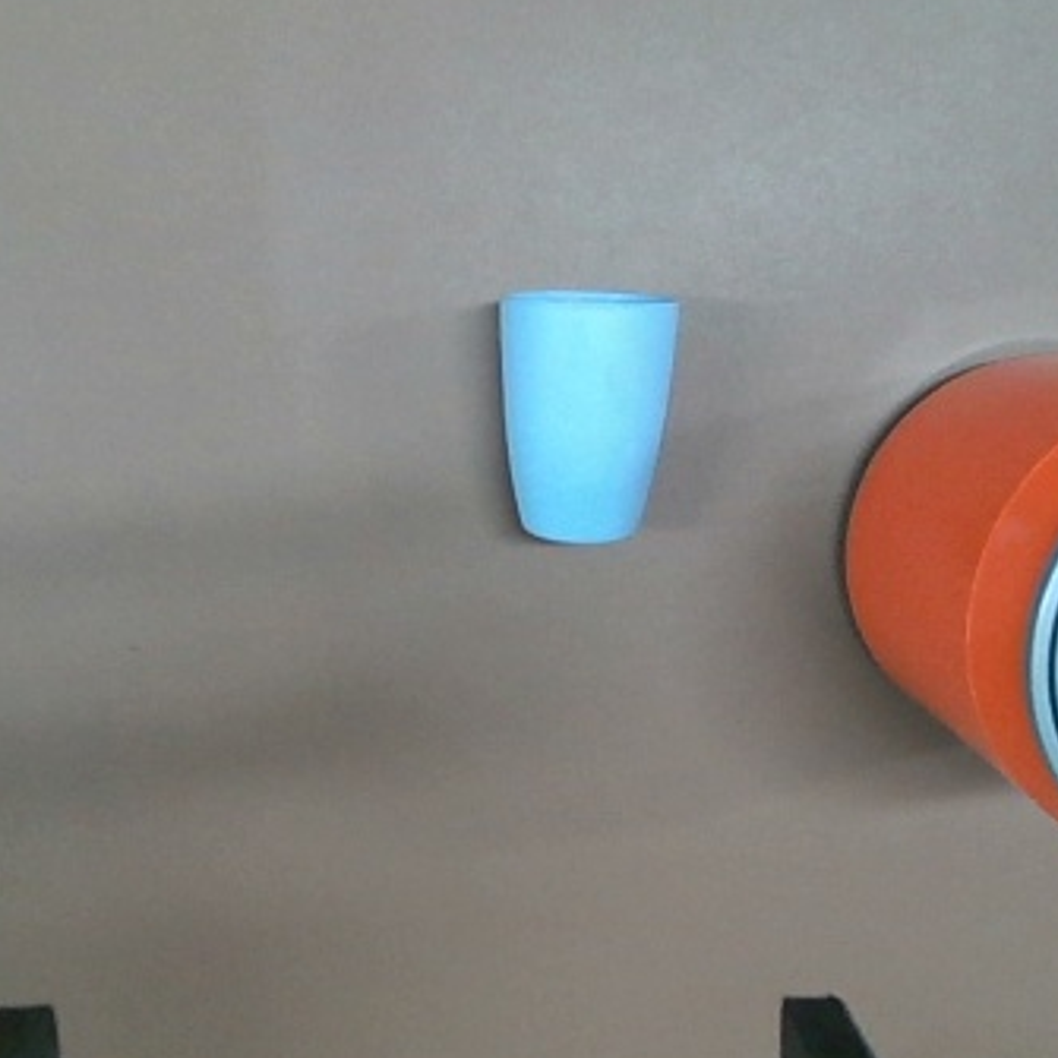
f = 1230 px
| grip width for the light-blue cup seen at (582, 348) | 6.8 cm |
| longest side of the light-blue cup seen at (582, 348) | 10.9 cm |
